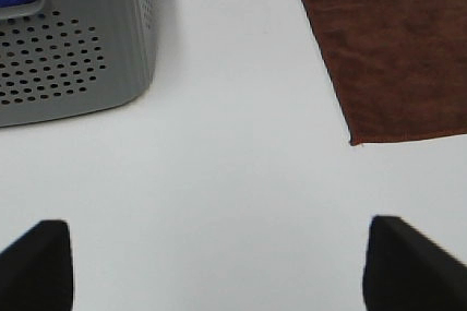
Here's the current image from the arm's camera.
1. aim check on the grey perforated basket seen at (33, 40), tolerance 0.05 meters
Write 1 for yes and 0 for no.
0
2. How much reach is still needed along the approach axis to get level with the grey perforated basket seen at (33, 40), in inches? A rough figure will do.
11
